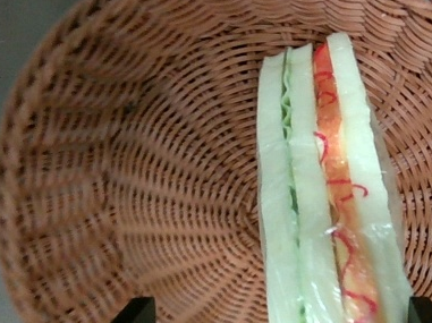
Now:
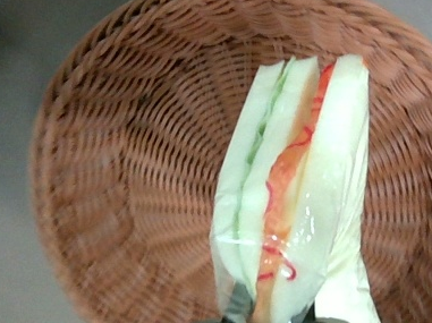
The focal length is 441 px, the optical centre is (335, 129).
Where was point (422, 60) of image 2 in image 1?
out of view
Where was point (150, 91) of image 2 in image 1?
[136, 97]
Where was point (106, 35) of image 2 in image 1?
[79, 24]
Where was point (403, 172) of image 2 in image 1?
out of view
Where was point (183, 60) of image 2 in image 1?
[174, 57]
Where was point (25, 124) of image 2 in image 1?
out of view
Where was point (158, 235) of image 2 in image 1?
[152, 269]
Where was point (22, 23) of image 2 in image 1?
out of view
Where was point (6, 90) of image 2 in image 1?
out of view
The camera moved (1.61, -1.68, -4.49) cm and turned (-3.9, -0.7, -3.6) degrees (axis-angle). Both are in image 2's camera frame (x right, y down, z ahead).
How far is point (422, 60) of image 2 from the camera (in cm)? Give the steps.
Match in image 1: out of view, so can't triangulate
Depth ~ 23.0 cm
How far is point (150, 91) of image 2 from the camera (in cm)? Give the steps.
Match in image 1: (136, 97)
Lens distortion: small
With the camera's turn undone = (136, 97) rotated by (3.9, 0.7, 3.6) degrees = (144, 55)
Disparity in y = 55 - 91 = -36 px
Pixels from centre = 55 - 129 = -74 px
Depth = (focal length * move down - pixels from centre * move ahead) / disparity = (441 * (-1.68) - (-74) * (-4.49)) / (-36) = (-740.88 - 332.26) / (-36) = -1073.14 / (-36) = 29.8 cm
